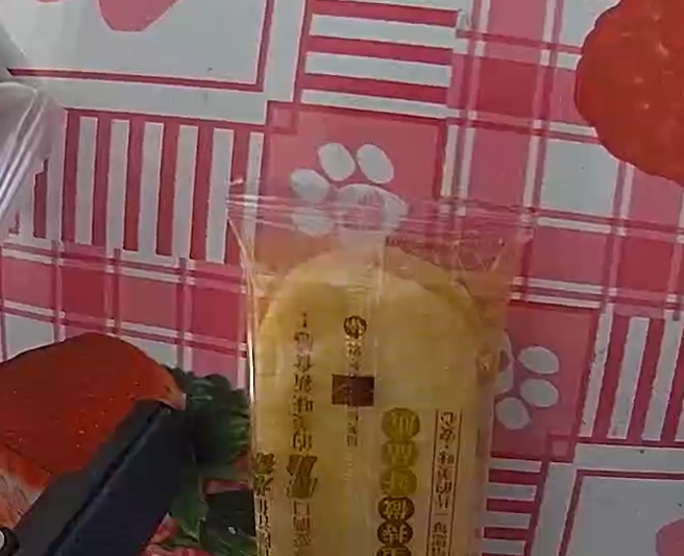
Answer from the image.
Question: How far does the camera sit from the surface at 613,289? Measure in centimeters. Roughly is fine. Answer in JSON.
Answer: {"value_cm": 13}

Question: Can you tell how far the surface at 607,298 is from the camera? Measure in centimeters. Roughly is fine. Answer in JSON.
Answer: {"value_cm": 13}

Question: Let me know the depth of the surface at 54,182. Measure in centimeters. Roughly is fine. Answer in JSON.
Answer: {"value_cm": 15}

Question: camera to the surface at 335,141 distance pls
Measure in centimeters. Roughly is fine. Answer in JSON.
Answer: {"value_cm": 13}

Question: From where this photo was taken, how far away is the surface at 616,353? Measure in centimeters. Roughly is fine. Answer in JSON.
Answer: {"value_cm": 13}

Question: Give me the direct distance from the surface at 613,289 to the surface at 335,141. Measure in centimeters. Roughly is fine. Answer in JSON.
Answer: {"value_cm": 7}

